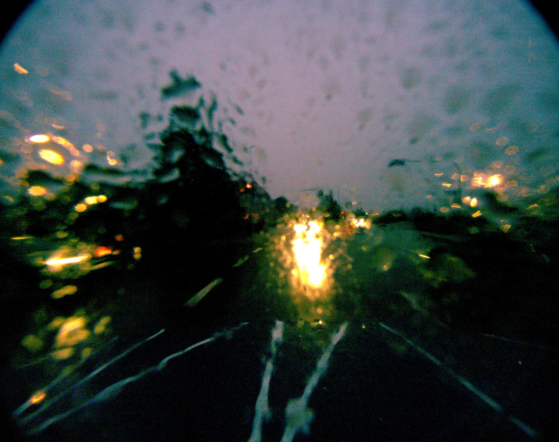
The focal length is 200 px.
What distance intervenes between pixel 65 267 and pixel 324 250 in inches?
375

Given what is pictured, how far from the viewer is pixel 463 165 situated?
14326 mm

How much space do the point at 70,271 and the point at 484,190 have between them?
2175 cm

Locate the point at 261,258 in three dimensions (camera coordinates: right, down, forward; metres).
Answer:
(-0.82, 1.55, 8.60)

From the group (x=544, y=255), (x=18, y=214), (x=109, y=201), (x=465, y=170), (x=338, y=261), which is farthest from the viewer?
(x=18, y=214)

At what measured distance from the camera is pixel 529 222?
9.78 m

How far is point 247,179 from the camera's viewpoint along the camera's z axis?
138 feet

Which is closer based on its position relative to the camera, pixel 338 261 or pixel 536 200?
pixel 338 261

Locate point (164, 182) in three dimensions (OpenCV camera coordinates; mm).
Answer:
(-9251, -3240, 15688)

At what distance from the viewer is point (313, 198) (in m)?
27.2

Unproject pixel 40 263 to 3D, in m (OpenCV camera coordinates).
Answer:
(-5.47, 0.91, 4.47)

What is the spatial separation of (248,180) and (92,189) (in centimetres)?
2612

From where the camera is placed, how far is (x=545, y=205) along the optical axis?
106 feet

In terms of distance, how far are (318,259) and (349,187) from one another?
12042mm

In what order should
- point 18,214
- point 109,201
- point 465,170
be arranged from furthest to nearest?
point 18,214
point 109,201
point 465,170

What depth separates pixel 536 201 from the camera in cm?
3459

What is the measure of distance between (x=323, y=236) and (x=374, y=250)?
29.4 ft

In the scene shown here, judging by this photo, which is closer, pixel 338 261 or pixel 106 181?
pixel 338 261

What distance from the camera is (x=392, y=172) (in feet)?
50.9

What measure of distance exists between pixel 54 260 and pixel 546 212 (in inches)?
2232

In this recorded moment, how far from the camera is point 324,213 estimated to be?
41001mm

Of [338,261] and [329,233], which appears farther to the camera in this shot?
[329,233]

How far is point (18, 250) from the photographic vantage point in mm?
5512
